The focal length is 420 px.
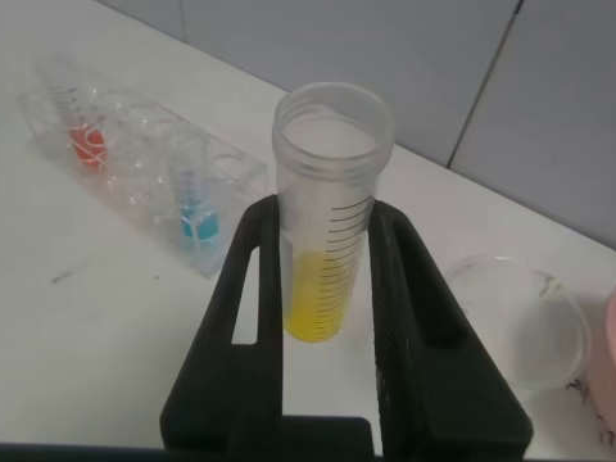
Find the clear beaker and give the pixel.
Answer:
(520, 321)

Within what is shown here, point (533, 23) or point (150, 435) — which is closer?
point (150, 435)

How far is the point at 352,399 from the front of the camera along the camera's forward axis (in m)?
0.297

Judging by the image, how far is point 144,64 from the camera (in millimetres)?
566

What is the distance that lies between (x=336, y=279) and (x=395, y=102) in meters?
0.351

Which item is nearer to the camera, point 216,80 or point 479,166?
point 479,166

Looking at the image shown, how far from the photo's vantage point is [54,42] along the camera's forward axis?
1.959ft

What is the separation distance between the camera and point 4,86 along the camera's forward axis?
0.526 m

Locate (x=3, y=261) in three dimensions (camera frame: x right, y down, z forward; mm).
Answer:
(-271, 27, 355)

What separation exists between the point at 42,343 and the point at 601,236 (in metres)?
0.493

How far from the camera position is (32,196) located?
40.6cm

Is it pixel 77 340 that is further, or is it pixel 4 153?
pixel 4 153

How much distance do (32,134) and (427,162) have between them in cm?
45.1

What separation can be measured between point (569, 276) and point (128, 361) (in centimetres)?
37.8

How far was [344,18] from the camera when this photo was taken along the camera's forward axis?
0.419 m

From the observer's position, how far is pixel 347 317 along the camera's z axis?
1.111 ft

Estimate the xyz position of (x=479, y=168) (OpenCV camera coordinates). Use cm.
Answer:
(17.5, -6.3, 43.3)

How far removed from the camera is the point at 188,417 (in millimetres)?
67
